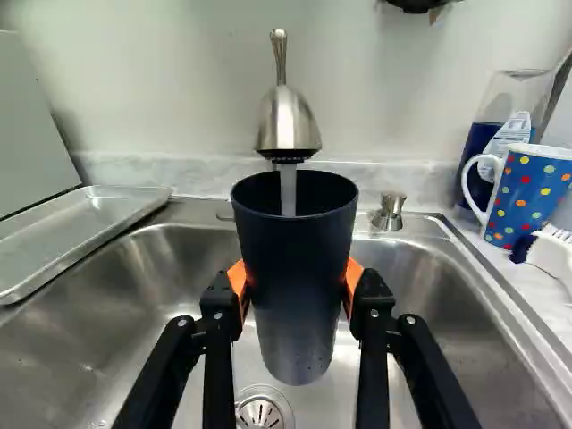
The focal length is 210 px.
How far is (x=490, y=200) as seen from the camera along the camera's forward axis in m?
0.327

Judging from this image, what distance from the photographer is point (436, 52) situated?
1.134ft

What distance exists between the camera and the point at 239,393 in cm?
35.3

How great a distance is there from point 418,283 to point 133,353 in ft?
1.658

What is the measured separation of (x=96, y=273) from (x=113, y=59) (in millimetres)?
415

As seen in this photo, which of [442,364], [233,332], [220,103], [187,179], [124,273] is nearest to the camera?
[442,364]

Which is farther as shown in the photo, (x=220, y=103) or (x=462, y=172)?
(x=220, y=103)

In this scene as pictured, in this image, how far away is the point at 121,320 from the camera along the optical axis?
1.208 feet

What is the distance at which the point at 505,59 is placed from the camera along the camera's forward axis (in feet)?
1.104

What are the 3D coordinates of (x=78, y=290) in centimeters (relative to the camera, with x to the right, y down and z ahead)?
(-31.1, 9.7, 30.4)

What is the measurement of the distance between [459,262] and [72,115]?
82.5 centimetres

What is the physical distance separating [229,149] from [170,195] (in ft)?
0.533

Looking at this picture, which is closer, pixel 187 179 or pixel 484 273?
pixel 484 273

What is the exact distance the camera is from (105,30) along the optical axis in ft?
1.275

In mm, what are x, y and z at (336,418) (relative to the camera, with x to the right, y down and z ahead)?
(64, 294, 319)

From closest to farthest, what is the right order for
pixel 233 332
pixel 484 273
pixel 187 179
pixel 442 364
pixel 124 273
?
pixel 442 364
pixel 233 332
pixel 484 273
pixel 124 273
pixel 187 179

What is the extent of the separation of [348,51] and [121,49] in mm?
429

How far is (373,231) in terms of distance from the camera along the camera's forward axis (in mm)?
372

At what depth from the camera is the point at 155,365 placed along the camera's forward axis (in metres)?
0.098

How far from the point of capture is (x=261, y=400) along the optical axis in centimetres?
34.5

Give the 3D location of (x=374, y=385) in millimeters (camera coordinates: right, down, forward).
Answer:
(34, 68, 89)

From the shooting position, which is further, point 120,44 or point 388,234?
point 120,44

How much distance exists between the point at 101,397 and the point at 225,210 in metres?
0.350
